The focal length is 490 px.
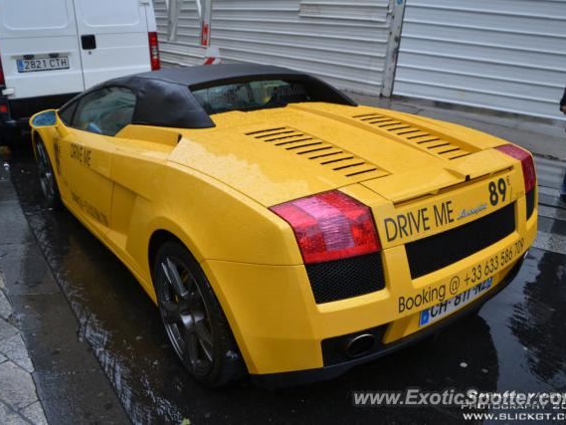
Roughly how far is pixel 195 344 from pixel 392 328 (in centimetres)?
97

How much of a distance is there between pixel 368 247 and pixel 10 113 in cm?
564

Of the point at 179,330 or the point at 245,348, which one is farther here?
the point at 179,330

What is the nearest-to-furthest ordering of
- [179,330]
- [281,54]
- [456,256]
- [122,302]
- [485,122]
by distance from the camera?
[456,256] < [179,330] < [122,302] < [485,122] < [281,54]

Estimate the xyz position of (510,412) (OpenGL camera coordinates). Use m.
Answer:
(1.07, -0.94, -2.33)

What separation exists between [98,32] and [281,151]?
16.6 feet

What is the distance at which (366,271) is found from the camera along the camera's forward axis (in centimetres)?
191

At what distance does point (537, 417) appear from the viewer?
7.57 feet

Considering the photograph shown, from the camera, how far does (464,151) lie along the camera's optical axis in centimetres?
258

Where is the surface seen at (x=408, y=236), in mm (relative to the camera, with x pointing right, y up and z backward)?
(500, -95, -1969)

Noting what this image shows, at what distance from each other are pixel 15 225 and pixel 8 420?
2.62 m

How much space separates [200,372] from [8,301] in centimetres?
162

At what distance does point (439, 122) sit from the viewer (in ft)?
10.1

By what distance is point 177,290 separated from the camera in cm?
242

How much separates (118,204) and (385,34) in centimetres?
729

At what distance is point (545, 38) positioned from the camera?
7.41 meters

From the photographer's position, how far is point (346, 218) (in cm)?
188

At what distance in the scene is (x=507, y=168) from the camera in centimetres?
244

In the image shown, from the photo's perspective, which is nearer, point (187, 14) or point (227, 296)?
point (227, 296)

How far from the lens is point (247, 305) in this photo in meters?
1.95

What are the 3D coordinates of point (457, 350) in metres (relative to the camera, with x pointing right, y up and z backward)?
(0.97, -0.77, -2.74)

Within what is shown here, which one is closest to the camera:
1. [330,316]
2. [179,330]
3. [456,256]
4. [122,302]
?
[330,316]
